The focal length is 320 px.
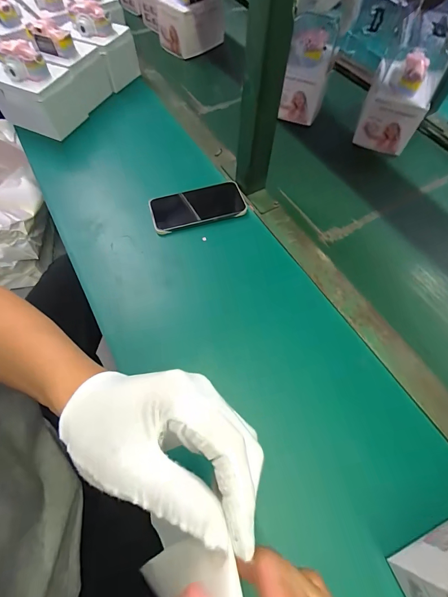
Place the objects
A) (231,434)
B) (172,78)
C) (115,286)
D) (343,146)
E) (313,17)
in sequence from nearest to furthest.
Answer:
(231,434), (115,286), (313,17), (343,146), (172,78)

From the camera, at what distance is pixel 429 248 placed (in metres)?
0.526

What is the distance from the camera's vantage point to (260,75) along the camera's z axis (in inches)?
15.03

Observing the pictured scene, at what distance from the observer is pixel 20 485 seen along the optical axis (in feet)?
1.202

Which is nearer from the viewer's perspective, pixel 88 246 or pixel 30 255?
pixel 88 246

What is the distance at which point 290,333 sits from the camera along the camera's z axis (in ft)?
1.739

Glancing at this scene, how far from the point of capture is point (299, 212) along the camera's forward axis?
55.5 cm

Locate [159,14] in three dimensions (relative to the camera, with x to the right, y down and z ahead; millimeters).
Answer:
(-173, -763, 809)

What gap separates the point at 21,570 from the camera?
0.323 meters

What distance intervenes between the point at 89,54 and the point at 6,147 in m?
0.829

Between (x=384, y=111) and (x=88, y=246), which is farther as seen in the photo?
(x=384, y=111)

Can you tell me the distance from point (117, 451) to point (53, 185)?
0.574 metres

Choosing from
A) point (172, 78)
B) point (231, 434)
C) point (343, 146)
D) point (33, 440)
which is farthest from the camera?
point (172, 78)

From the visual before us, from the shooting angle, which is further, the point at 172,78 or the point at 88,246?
the point at 172,78

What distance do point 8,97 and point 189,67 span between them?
0.476 metres

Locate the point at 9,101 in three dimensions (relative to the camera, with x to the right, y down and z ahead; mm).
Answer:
(-416, -384, 590)

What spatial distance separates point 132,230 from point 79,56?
0.403 m

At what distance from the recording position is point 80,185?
59.8 cm

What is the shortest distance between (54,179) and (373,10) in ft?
2.702

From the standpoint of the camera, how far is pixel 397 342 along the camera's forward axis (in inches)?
17.81

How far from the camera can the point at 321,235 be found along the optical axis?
53.6 centimetres

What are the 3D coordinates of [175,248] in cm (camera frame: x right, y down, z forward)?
(-7.9, -8.2, 51.5)

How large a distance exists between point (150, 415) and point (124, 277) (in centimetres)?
35.5
